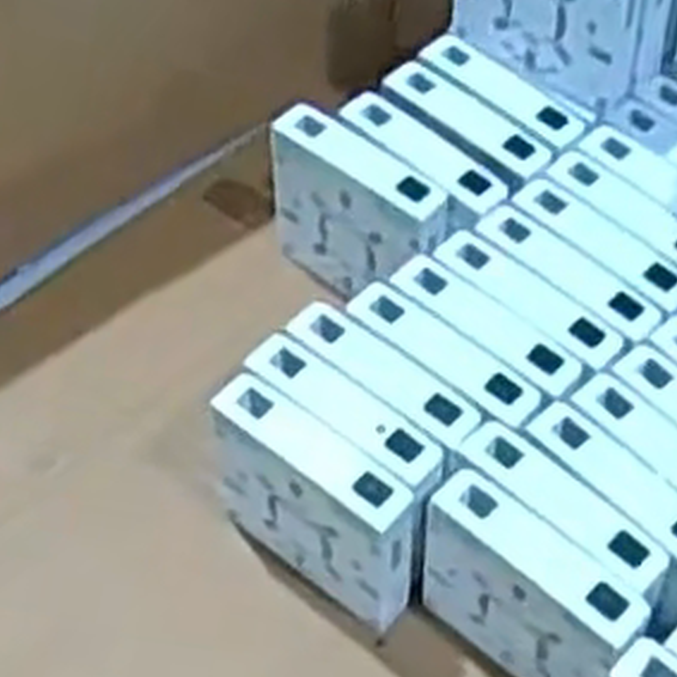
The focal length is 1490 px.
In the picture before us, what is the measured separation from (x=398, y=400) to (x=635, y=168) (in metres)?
0.159

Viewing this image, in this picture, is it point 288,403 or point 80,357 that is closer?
point 288,403

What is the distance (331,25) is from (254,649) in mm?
326

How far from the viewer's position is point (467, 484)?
0.540m

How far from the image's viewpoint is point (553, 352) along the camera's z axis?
22.58 inches

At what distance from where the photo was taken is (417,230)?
616mm

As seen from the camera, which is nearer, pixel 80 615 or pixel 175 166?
pixel 80 615

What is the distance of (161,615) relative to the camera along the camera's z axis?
2.031ft

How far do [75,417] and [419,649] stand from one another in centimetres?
18.7

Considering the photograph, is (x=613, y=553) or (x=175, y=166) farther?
(x=175, y=166)

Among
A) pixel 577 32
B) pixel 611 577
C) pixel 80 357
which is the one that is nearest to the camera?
pixel 611 577

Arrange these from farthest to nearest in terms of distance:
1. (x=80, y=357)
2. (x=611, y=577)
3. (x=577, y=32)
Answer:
1. (x=80, y=357)
2. (x=577, y=32)
3. (x=611, y=577)

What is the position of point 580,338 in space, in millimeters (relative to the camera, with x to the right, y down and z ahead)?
(94, 0, 576)

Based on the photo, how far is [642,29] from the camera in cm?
62.9

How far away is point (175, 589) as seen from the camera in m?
0.623

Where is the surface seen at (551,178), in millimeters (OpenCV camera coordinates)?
(90, -68, 625)

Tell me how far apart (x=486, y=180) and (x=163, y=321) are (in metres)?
0.170

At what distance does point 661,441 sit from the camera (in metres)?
0.549

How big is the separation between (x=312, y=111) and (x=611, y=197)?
13.6cm

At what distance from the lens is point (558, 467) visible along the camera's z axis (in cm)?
54.4

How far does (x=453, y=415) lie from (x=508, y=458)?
0.088ft

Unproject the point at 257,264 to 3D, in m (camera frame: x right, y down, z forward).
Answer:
(-0.039, -0.036, 0.715)

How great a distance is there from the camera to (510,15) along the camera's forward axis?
64.5 cm
